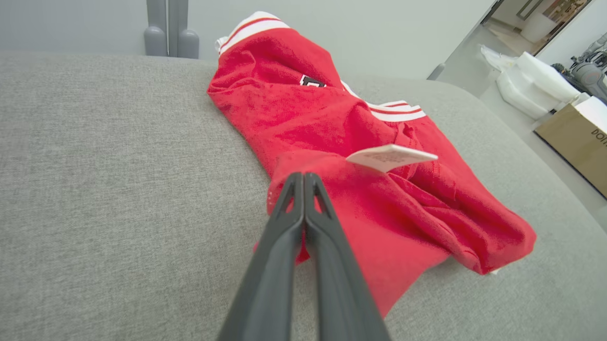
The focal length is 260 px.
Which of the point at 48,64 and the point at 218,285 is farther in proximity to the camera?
the point at 48,64

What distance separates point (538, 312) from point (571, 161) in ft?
6.19

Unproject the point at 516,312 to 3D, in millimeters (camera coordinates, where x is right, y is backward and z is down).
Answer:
(186, -218, 124)

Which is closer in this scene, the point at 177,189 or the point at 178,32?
the point at 177,189

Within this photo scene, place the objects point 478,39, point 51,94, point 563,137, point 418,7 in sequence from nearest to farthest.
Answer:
point 51,94 → point 418,7 → point 563,137 → point 478,39

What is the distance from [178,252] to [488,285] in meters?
0.25

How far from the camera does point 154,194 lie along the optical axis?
16.3cm

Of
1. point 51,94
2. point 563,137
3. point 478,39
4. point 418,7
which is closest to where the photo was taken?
point 51,94

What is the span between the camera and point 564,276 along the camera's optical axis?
0.920 feet

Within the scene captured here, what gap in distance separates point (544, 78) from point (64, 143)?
2.36 metres

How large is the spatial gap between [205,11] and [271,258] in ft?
1.98

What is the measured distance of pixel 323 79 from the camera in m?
0.24

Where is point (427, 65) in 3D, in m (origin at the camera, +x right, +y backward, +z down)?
(0.483, -0.991, -0.411)

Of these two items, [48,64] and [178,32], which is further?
[178,32]

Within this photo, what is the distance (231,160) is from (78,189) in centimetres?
9.8

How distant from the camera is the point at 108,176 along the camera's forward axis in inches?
6.26

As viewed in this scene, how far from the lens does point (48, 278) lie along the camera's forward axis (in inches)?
4.67

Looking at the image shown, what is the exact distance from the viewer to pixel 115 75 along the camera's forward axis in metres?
0.22

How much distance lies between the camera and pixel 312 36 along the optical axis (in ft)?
2.19

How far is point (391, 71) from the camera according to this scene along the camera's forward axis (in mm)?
927

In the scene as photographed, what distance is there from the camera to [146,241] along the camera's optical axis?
0.14 m

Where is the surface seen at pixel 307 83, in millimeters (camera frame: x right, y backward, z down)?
(4, -234, -80)

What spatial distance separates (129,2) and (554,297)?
29.44 inches
